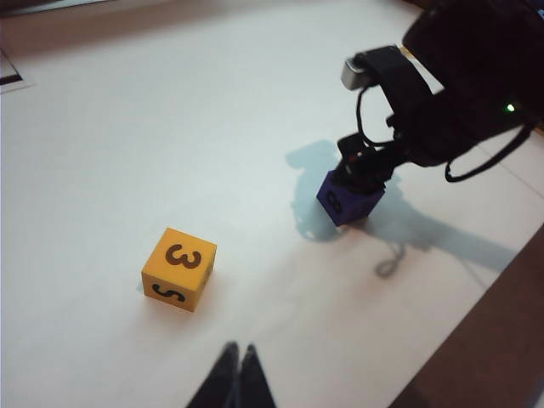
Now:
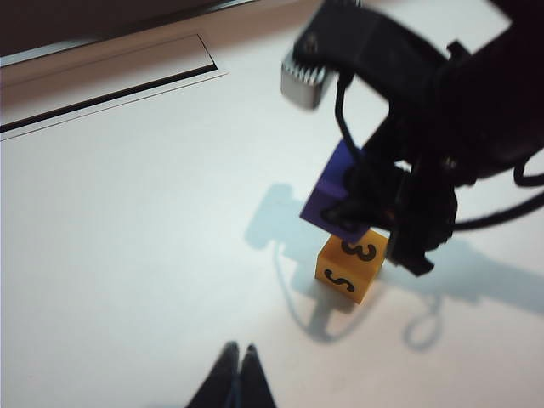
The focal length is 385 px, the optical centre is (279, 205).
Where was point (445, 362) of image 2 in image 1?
[275, 350]
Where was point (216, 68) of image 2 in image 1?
[18, 78]
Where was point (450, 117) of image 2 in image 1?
moved
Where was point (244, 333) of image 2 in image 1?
[66, 369]
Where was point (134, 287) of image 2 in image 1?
out of view
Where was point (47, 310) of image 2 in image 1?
out of view
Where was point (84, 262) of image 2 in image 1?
out of view
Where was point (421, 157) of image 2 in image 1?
moved
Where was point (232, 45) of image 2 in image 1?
[37, 53]
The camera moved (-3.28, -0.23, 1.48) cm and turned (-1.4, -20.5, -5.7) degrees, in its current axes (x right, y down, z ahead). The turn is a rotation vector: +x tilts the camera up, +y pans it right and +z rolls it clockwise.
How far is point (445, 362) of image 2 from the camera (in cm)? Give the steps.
In image 1: (275, 350)
Lens distortion: small
Corrected for the turn = (275, 350) rotated by (1.4, 20.5, 5.7) degrees = (402, 353)
Parallax in x = 402 − 445 = -43 px
Pixels from centre = 402 − 279 = 123 px
Depth = (focal length × move right − pixels from centre × move ahead) ÷ parallax = (385 × (-3.28) − 123 × 1.48) ÷ (-43) = (-1262.8 − 182.04) ÷ (-43) = -1444.84 ÷ (-43) = 33.6 cm
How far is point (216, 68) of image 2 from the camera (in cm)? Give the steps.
In image 1: (18, 78)
Lens distortion: small
Corrected for the turn = (18, 78) rotated by (1.4, 20.5, 5.7) degrees = (196, 71)
Parallax in x = 196 − 216 = -20 px
Pixels from centre = 196 − 279 = -83 px
Depth = (focal length × move right − pixels from centre × move ahead) ÷ parallax = (385 × (-3.28) − (-83) × 1.48) ÷ (-20) = (-1262.8 − (-122.84)) ÷ (-20) = -1139.96 ÷ (-20) = 57.0 cm
